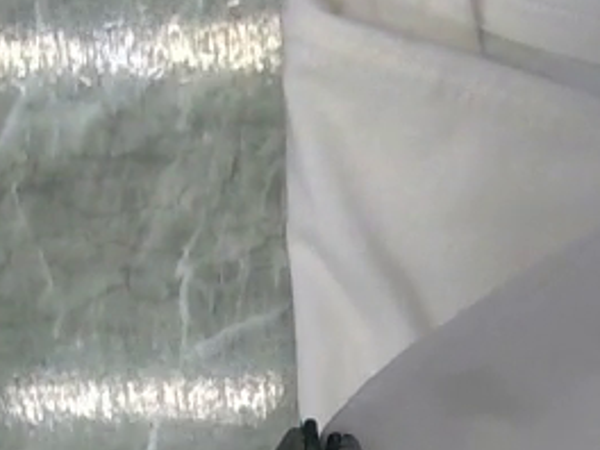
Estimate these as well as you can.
Estimate the camera's range to the surface at (198, 196). I need it in millimeters. Leave out the unit.
=> 231
Tell me how far into the scene the surface at (423, 271) sits, measured from the camera. I need it in millimeters. Leave out the unit.
=> 222
Estimate the distance between the camera and the surface at (187, 230). I need it in millimeters. Leave out the unit.
=> 233
Now find how far the surface at (187, 230) is from the surface at (423, 271). I need it in millimeters. Leave out the unit.
=> 62
